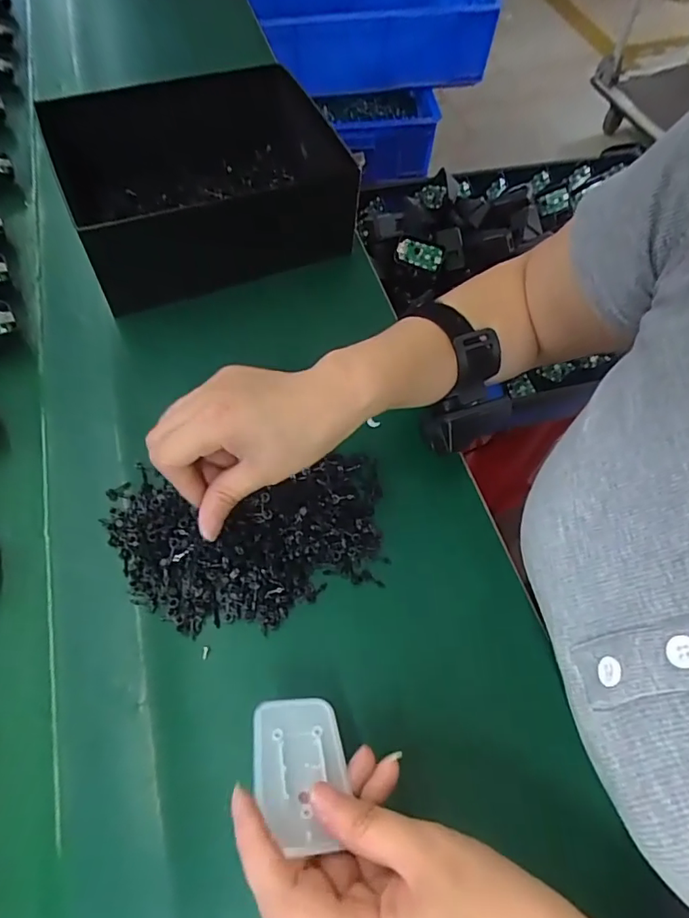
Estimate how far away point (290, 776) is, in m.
0.254
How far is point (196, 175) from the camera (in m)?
0.426
